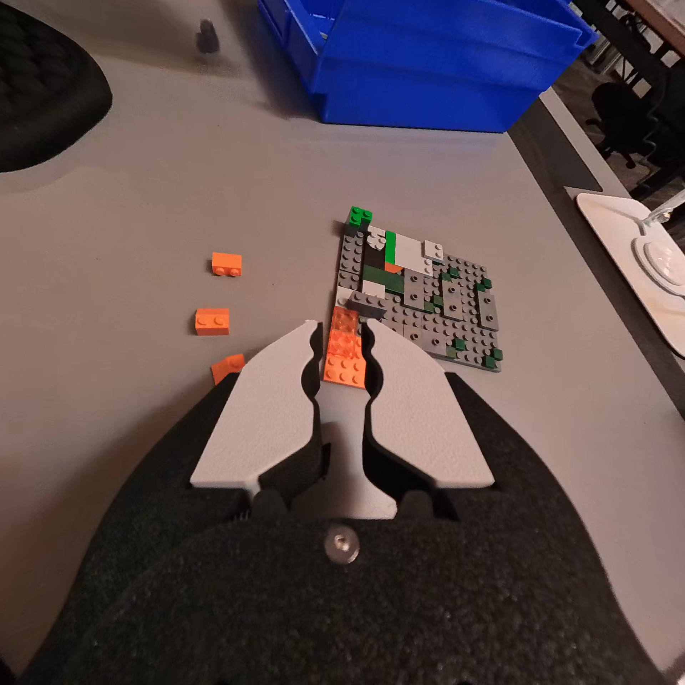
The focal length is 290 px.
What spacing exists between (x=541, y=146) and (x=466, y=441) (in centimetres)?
49.7

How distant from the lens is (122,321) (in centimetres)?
14.8

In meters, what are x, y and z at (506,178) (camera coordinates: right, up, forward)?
(0.188, 0.187, 0.328)

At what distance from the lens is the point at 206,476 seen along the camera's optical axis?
0.210 ft

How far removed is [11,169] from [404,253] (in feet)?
0.791

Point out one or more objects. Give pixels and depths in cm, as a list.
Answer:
- orange plate (344, 355): 17.4 cm
- stacked blue bins (407, 74): 24.8 cm

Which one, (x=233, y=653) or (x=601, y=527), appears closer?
(x=233, y=653)

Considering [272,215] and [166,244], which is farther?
[272,215]

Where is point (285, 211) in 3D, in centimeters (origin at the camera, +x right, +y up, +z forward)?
(-4.2, 9.6, 21.0)

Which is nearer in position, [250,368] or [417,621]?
[417,621]

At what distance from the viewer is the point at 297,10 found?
0.227 meters

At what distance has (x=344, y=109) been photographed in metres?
0.259

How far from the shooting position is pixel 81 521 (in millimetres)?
115

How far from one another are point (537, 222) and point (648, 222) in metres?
0.198

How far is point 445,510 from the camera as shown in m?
0.062

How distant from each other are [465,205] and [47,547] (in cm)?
36.0

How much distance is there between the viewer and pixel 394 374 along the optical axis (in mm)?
94

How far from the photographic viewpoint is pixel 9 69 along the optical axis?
0.537 ft
